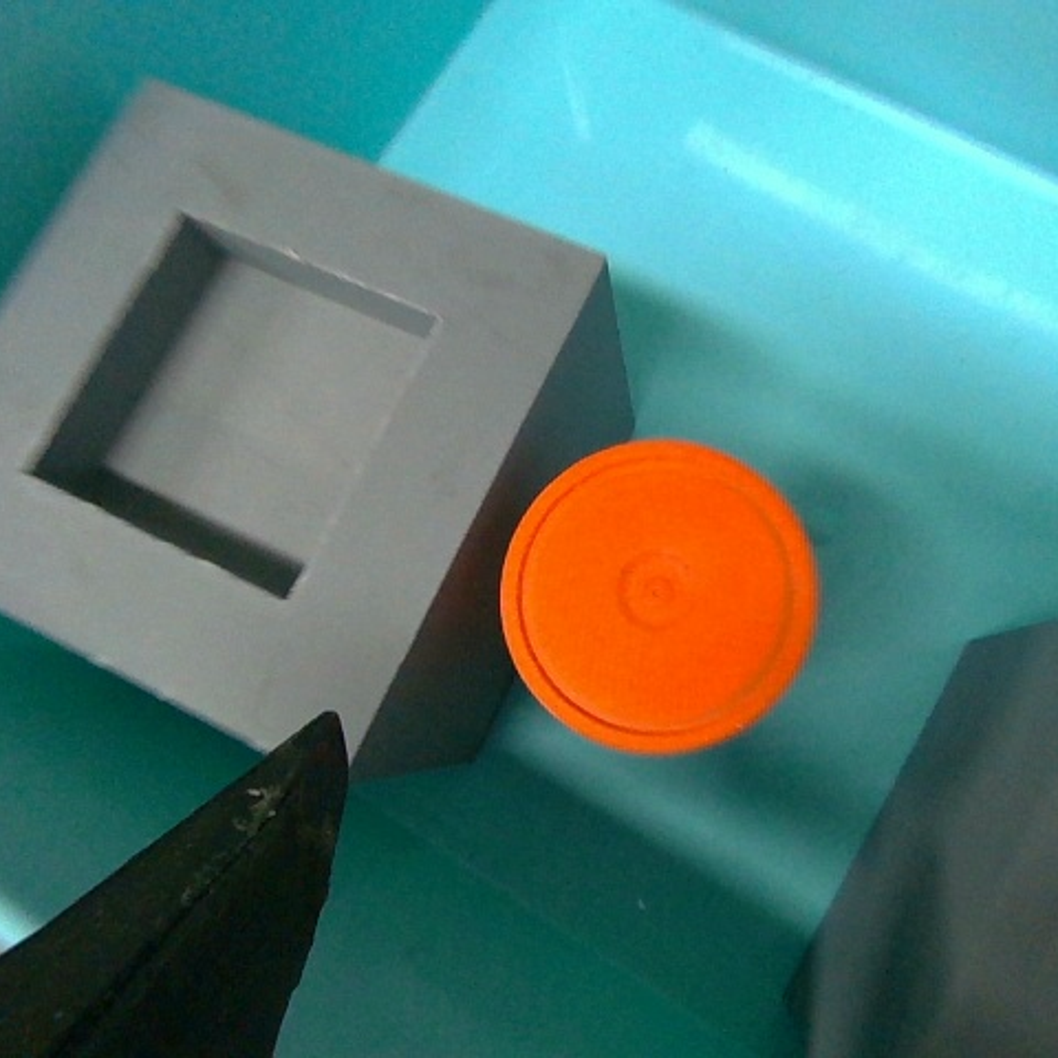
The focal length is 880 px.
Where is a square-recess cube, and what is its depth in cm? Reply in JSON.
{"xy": [243, 441], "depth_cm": 14.2}
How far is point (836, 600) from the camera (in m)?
0.197
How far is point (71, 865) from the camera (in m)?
0.117
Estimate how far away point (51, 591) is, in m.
0.131
